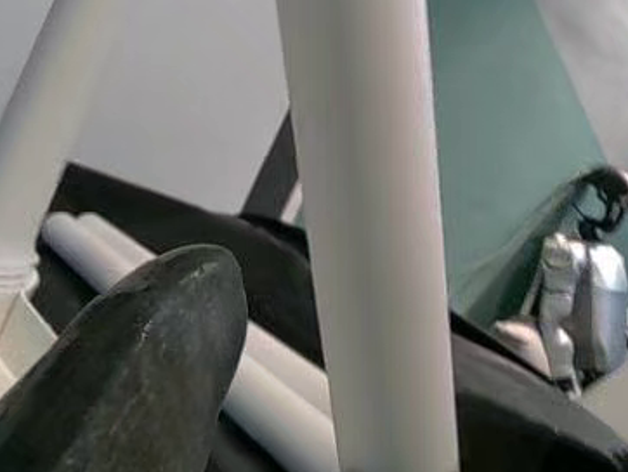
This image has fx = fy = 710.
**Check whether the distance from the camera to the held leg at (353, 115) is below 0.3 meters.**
Yes

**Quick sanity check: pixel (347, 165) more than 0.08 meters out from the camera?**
Yes

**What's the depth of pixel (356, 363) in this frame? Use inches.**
6.9 inches

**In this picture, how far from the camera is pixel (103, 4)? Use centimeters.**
31.5 centimeters

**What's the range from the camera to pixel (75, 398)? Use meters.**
0.065 meters

